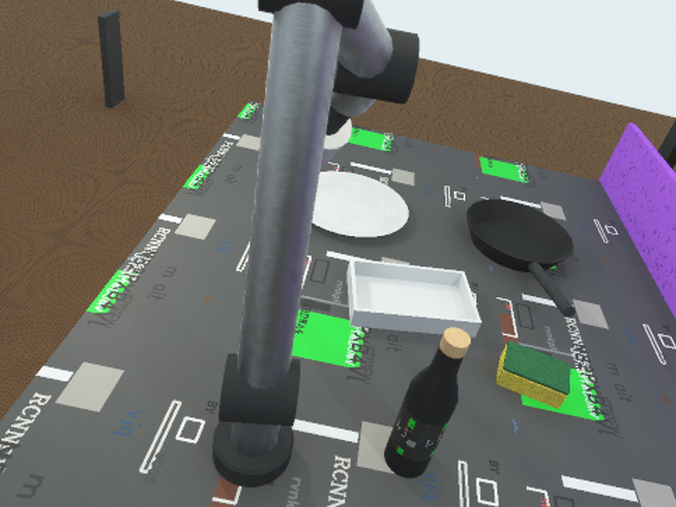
how far is the tray at pixel (409, 296) from the plate at pixel (358, 206) in real life
roughly 11.8 inches

Estimate depth: the plate at pixel (358, 206).
roughly 47.1 inches

what is distance between the pan at pixel (521, 240) and the bottle at pixel (426, 408)
roughly 27.4 inches

Find the distance between point (254, 147) and point (270, 340).
roughly 34.4 inches

Which is farther out, the tray at pixel (409, 296) or the bottle at pixel (426, 408)?
the tray

How far does the camera sit from point (200, 194)?
roughly 44.6 inches

What distance separates the pan at pixel (521, 240) from the camera?
roughly 47.2 inches

Quick one: point (541, 232) or point (270, 340), which is farther out from the camera?
point (541, 232)

